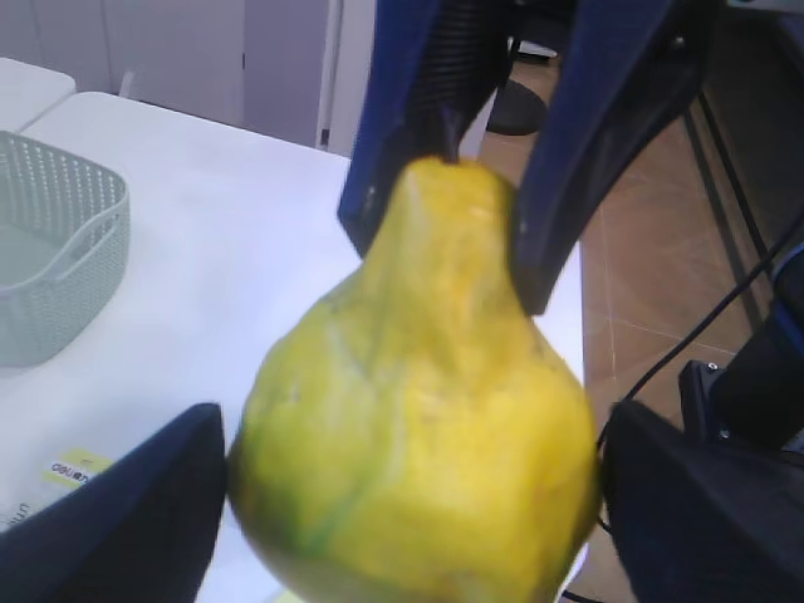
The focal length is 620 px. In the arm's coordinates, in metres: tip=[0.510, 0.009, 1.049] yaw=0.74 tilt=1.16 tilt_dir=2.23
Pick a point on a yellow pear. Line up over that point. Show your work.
Yellow pear: pixel (415, 459)
Where the gripper would land: (414, 443)
Offset right in the picture ≈ -0.004 m
Offset up in the picture ≈ -0.016 m
Picture right, in the arm's axes = (cos(yaw), sin(yaw)) = (cos(0.74), sin(0.74)) = (0.738, 0.674)
Picture up, in the arm's axes = (-sin(yaw), cos(yaw)) = (-0.674, 0.738)
Move = offset right * picture right + offset up * picture up = -0.004 * (0.738, 0.674) + (-0.016) * (-0.674, 0.738) = (0.008, -0.015) m
Goal = tip + move = (0.510, 0.009) + (0.008, -0.015) = (0.518, -0.006) m
Distance to move = sqrt(0.008^2 + (-0.015)^2) = 0.017 m
Lined up already (within 0.02 m)? 0.017 < 0.02, so yes
